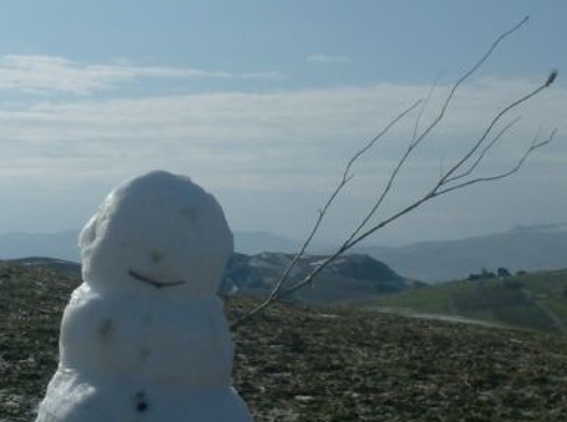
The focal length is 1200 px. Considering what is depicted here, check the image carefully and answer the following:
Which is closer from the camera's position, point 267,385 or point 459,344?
point 267,385

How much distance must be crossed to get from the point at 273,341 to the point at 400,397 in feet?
12.7

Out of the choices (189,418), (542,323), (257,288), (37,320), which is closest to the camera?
(189,418)

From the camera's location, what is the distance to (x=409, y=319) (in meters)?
26.3

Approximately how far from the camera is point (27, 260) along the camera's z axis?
31355 millimetres

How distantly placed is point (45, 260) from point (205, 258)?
2642cm

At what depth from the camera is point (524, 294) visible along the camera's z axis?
151ft

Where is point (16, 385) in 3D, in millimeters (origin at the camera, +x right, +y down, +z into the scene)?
(-3163, 2079, 13998)

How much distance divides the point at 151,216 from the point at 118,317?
578mm

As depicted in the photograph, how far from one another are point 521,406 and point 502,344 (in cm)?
573

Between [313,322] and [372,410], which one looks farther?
[313,322]

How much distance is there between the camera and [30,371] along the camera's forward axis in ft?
48.7

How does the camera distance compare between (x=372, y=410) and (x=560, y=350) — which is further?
(x=560, y=350)

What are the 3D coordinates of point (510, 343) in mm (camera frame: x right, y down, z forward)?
(4096, 2399, 21911)

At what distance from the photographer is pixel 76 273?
29881 mm

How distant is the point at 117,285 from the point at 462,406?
9.71 meters

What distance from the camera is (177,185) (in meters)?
6.65

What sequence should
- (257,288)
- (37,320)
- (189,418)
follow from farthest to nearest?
(257,288), (37,320), (189,418)

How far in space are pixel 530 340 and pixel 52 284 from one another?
952 cm

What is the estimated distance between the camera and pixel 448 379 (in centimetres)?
1715

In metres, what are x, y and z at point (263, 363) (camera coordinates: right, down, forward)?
(-0.29, 2.19, 17.07)

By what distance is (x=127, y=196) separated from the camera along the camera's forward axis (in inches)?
259

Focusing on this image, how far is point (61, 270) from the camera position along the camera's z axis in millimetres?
29844
